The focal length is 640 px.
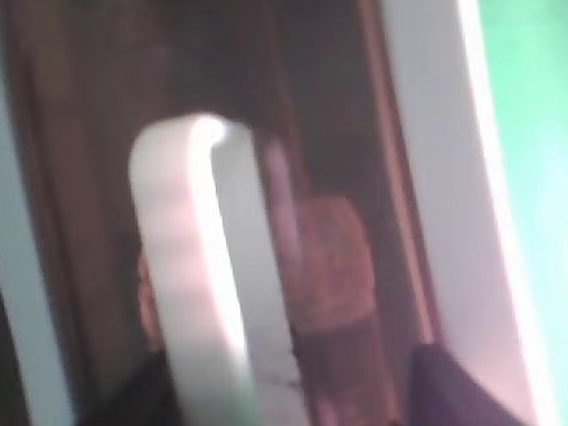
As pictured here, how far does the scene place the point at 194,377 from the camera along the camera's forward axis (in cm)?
9.0

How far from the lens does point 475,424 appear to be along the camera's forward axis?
0.087 m

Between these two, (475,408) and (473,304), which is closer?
(475,408)

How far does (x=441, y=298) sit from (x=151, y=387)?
5.1cm

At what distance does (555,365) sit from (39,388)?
0.241 metres

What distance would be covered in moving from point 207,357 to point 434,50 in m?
0.066

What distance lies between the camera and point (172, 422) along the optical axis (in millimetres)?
95

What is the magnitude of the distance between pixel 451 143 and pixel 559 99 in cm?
20.3

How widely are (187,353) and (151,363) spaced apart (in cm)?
1.6

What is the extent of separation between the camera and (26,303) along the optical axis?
0.140 meters

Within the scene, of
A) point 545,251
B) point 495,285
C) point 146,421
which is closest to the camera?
point 146,421

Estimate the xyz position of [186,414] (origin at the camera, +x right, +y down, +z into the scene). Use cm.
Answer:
(-1.4, 2.9, 9.2)

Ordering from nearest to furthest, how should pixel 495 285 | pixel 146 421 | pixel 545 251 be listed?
pixel 146 421 < pixel 495 285 < pixel 545 251

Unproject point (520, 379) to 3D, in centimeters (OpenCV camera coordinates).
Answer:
(4.1, 2.9, 11.0)

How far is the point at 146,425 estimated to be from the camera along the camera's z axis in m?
0.086

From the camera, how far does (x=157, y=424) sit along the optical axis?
0.089m

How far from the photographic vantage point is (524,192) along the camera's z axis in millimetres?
294

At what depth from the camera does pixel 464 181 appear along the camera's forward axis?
4.38 inches

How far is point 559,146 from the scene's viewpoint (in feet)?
0.946

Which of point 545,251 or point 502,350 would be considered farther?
point 545,251

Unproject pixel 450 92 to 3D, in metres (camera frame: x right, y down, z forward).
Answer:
(0.029, -0.021, 0.111)
